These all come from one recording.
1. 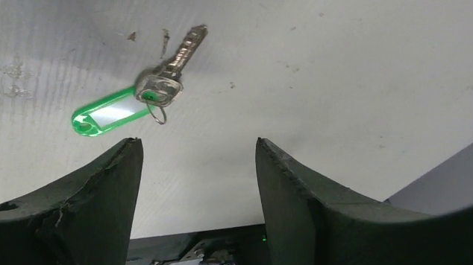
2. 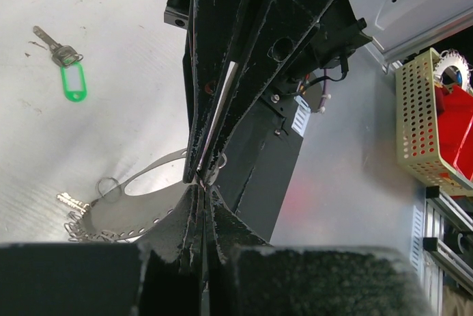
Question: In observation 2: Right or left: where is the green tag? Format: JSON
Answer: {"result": "left"}

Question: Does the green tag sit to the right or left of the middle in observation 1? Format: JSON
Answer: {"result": "left"}

